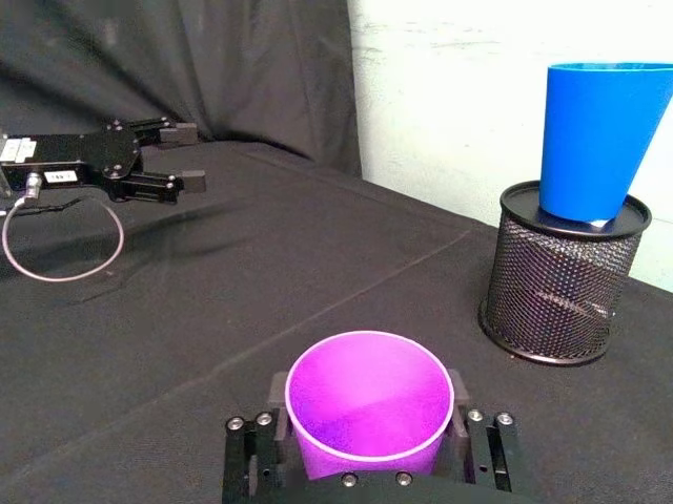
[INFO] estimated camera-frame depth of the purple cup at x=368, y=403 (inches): 6.8
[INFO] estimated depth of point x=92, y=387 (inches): 10.6
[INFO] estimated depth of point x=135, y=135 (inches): 14.4
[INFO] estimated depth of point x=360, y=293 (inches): 13.9
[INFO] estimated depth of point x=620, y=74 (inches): 7.6
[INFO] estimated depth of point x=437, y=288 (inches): 13.9
